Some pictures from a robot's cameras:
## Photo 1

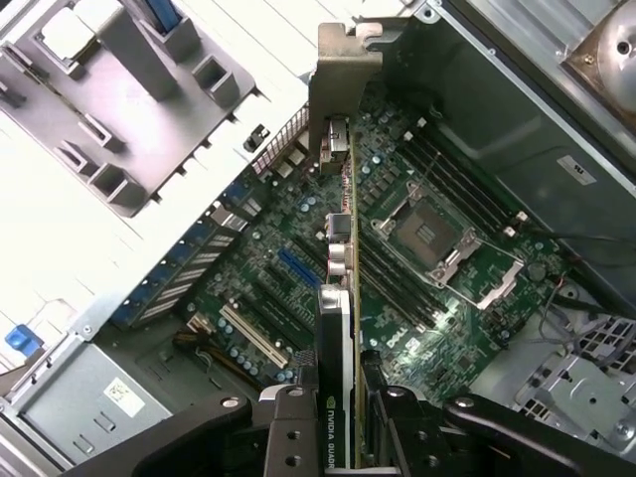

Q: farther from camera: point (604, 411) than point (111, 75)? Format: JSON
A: {"answer": false}
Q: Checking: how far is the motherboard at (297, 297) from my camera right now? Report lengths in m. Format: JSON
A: {"answer_m": 0.407}
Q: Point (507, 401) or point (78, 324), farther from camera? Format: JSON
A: {"answer": "point (507, 401)"}
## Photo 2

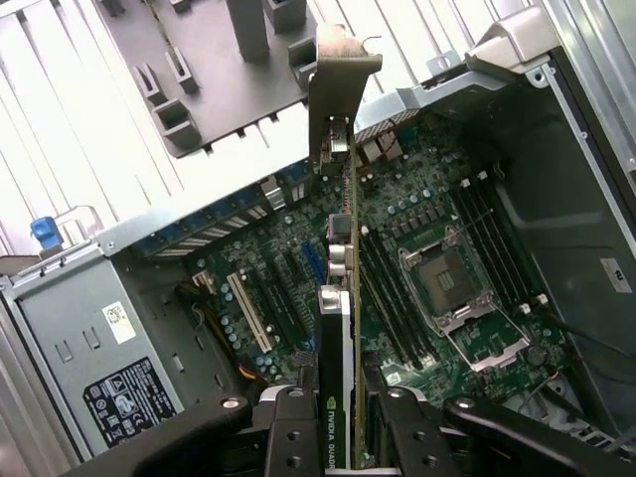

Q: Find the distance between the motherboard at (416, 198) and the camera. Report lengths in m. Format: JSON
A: {"answer_m": 0.407}
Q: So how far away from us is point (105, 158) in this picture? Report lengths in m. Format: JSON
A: {"answer_m": 0.424}
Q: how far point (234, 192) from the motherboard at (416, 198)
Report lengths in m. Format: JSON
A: {"answer_m": 0.218}
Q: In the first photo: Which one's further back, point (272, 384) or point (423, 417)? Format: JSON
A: {"answer": "point (272, 384)"}
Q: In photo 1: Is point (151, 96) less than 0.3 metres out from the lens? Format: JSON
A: {"answer": false}
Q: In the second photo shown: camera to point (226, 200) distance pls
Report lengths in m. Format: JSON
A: {"answer_m": 0.291}
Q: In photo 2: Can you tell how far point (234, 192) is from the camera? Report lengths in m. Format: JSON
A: {"answer_m": 0.258}
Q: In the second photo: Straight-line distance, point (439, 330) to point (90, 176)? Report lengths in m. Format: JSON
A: {"answer_m": 0.409}
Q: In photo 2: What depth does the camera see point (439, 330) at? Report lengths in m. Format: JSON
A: {"answer_m": 0.409}
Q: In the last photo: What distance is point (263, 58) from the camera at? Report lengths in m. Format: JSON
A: {"answer_m": 0.428}
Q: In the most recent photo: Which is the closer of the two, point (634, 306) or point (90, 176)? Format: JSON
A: {"answer": "point (634, 306)"}
